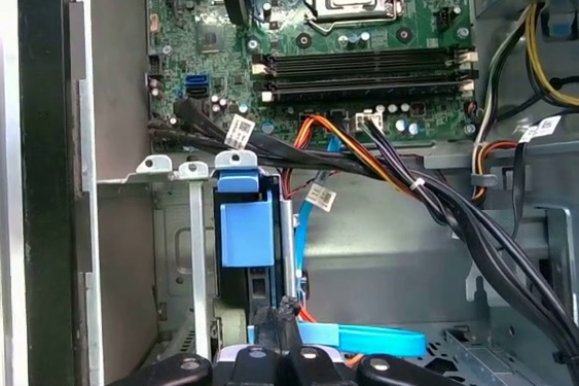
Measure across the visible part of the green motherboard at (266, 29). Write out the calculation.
True size ≈ 24.5 cm
Endpoints: (148, 29), (471, 29)
Apparent size = 471 - 148 = 323 px
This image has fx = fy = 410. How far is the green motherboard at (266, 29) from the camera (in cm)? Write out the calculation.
Distance = focal length × true size / apparent size = 410 × 24.5 / 323 = 31.1 cm
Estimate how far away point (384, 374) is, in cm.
10.2
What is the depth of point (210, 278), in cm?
17.2
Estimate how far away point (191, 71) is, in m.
0.312
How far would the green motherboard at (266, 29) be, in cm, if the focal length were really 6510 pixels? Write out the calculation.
Distance = focal length × true size / apparent size = 6510 × 24.5 / 323 = 493.8 cm
